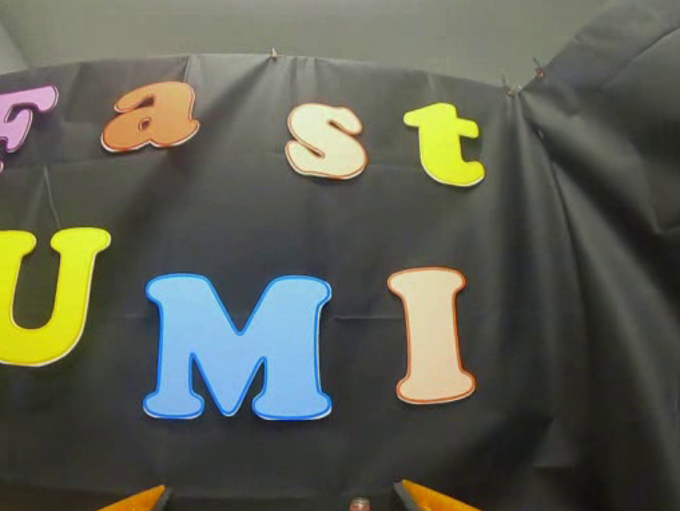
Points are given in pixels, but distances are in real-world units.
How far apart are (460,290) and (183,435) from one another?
643mm

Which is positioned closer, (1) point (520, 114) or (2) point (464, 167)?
(2) point (464, 167)

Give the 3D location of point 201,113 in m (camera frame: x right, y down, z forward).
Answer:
(-0.319, -0.401, 0.953)

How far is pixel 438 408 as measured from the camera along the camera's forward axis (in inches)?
30.95

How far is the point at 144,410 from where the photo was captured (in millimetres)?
674

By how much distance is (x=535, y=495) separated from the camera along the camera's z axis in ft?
2.302

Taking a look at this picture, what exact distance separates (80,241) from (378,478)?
80.2 cm

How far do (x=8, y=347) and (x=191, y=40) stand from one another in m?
2.711

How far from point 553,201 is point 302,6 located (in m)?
2.245

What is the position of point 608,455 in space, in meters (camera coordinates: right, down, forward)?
(0.557, 0.412, 0.646)

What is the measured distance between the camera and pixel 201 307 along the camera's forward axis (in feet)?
2.517

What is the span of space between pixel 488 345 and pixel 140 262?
736 mm

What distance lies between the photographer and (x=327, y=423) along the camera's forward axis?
73.6cm

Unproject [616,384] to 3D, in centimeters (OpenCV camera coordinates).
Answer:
(56.8, 26.0, 69.9)

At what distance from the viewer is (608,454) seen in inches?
25.48

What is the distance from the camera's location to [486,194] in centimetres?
101.6

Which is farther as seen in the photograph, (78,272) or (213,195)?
(213,195)

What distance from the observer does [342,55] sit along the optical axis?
2.785 m

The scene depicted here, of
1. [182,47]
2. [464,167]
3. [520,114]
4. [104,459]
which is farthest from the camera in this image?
[182,47]

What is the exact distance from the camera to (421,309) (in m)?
0.850

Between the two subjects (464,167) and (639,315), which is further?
(464,167)

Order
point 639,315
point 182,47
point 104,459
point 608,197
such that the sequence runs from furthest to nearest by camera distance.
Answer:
point 182,47 → point 608,197 → point 639,315 → point 104,459

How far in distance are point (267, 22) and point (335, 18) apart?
0.443 m
